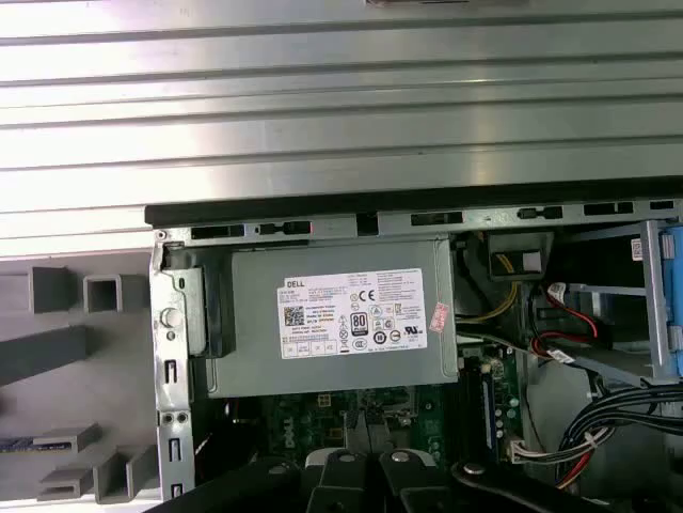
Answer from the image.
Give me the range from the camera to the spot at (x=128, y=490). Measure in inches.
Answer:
That's 13.0 in.
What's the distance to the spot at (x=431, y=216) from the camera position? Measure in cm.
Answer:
21.7 cm, roughly.
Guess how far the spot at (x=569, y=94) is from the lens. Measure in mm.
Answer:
I'd say 393 mm.
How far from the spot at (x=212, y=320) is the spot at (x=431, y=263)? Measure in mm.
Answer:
About 117 mm apart.
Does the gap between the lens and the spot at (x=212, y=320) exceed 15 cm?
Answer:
Yes
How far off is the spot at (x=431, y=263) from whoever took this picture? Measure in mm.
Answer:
It's 225 mm away.
